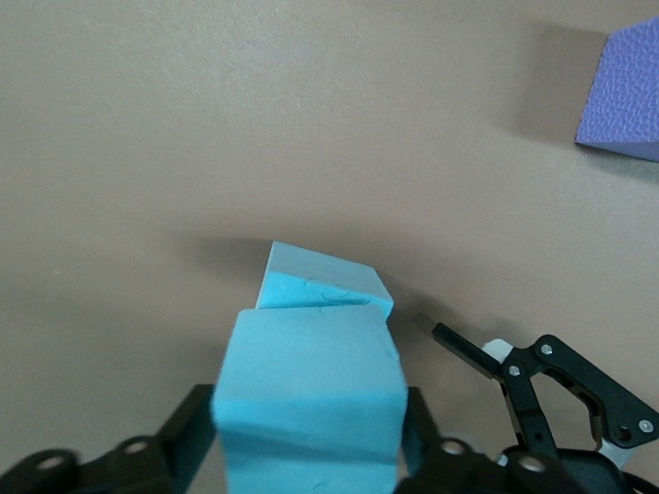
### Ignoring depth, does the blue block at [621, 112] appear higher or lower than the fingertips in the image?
Higher.

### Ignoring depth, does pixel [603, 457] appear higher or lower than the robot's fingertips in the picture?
Lower.

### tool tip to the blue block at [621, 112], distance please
0.21 meters.

